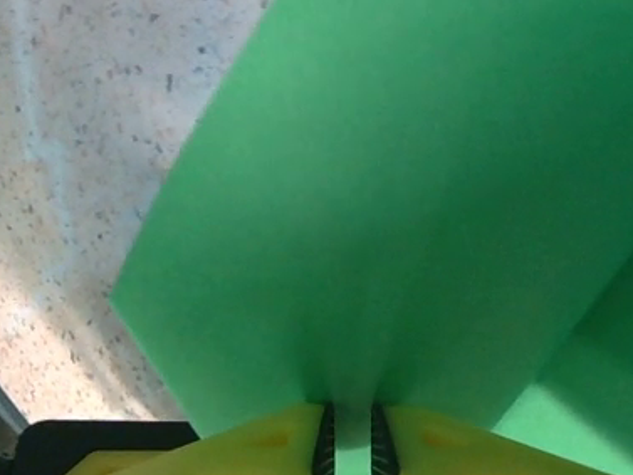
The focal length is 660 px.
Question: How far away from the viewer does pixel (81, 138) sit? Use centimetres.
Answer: 18.3

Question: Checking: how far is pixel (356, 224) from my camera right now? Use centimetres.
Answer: 8.5

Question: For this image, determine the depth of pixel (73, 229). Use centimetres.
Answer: 20.5

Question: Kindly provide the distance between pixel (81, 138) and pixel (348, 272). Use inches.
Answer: 4.8

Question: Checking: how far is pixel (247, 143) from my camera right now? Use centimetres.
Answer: 9.4

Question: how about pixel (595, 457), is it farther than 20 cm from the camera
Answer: nope

